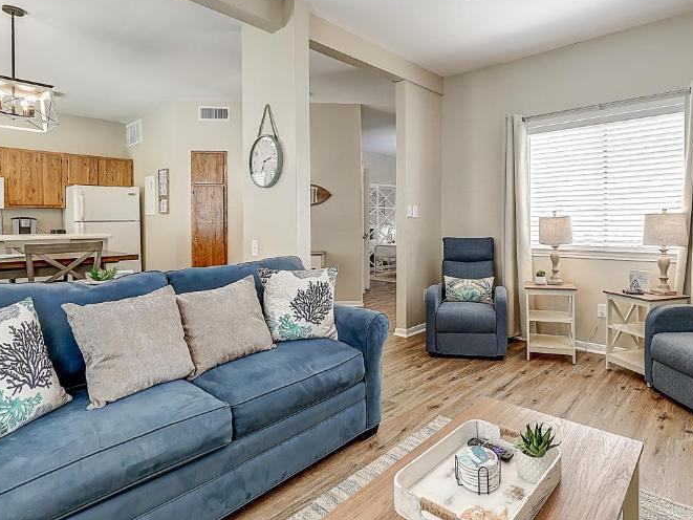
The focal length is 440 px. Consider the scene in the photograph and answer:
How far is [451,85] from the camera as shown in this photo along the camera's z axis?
4.58 metres

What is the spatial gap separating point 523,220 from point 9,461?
374 centimetres

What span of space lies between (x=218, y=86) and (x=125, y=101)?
1.56 m

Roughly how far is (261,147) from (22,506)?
2544 millimetres

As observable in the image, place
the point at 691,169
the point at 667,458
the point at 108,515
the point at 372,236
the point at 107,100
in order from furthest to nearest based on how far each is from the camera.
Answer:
the point at 372,236, the point at 107,100, the point at 691,169, the point at 667,458, the point at 108,515

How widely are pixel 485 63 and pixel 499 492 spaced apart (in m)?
4.03

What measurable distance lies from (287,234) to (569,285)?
243 centimetres

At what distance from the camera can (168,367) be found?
80.4 inches

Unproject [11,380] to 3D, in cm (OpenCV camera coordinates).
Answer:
(-111, 39, 169)

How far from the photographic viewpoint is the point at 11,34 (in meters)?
4.03

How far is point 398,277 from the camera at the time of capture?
4.58 m

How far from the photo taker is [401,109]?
168 inches

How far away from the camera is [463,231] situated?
15.0ft

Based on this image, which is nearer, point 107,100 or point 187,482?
point 187,482

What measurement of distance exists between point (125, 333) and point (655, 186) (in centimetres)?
375

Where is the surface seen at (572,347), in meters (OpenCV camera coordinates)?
(1.90, 0.72, 3.48)

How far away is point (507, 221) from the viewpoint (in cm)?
403

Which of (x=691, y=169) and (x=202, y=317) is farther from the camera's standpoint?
(x=691, y=169)

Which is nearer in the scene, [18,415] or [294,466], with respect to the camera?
[18,415]

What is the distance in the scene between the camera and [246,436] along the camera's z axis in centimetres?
196

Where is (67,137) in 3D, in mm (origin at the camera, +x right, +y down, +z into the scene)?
(-3942, -1804, 6787)

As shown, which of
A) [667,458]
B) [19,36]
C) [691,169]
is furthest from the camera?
[19,36]

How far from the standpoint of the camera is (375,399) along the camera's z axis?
2.48 meters
